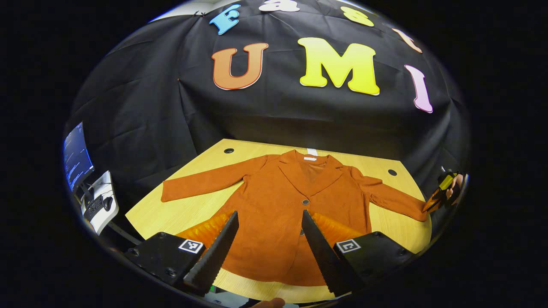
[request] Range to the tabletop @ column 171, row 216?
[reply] Looks like 29.6 centimeters.
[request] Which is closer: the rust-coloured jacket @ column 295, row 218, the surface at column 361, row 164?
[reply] The nearer one is the rust-coloured jacket @ column 295, row 218.
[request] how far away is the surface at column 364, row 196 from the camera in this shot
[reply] It's about 35.1 centimeters away.
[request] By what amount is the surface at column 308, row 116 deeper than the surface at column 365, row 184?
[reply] That's about 15.2 centimeters.
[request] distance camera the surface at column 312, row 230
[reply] About 10.3 centimeters.
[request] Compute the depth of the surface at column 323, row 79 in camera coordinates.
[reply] The depth is 44.7 centimeters.
